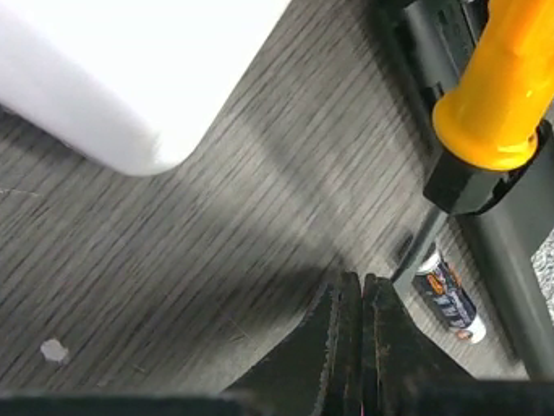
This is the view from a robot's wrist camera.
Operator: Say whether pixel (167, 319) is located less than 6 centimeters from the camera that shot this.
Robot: no
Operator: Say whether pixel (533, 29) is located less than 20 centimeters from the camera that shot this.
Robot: yes
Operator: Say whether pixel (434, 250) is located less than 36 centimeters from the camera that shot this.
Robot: yes
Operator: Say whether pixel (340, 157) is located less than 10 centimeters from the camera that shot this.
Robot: no
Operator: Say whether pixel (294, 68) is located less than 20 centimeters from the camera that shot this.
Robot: yes
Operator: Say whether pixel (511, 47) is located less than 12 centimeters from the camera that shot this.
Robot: yes
